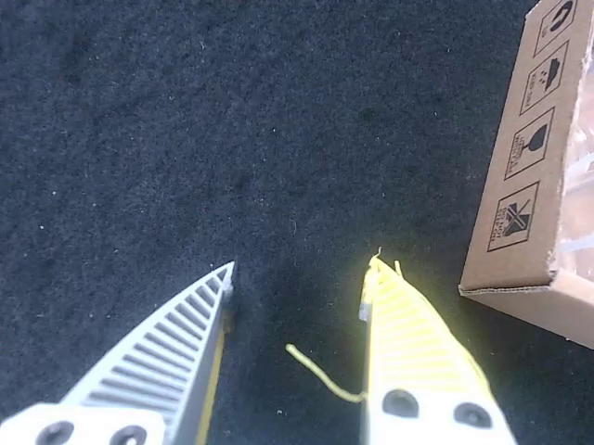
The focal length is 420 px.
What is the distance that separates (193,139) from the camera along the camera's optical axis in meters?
0.171

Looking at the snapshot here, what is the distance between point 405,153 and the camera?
7.16 inches

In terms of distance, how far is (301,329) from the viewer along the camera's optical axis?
0.158 meters

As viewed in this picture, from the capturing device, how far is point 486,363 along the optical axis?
0.164 m

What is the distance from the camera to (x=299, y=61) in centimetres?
18.6

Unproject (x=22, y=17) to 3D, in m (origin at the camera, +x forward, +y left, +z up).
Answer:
(0.175, 0.109, 0.083)

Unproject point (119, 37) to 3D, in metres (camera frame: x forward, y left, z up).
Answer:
(0.178, 0.070, 0.075)

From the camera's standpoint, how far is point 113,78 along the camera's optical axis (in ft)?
0.568

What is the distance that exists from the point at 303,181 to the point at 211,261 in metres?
0.050

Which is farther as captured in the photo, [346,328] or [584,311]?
[346,328]

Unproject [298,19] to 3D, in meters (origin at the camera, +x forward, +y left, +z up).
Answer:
(0.191, -0.006, 0.089)

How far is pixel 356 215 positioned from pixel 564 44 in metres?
0.102

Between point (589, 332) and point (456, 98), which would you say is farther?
point (456, 98)

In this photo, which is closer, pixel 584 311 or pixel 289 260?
pixel 584 311

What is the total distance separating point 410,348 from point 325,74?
0.425 ft

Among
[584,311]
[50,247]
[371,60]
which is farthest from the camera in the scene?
[371,60]

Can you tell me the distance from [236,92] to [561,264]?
0.438ft

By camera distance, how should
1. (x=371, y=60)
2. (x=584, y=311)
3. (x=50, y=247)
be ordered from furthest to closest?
(x=371, y=60), (x=50, y=247), (x=584, y=311)

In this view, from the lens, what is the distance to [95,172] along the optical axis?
0.533ft

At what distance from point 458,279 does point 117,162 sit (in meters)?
0.143

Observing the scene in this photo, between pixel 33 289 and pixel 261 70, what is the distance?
12.3 centimetres

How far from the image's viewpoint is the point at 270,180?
171 mm

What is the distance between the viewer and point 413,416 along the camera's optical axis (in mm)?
78
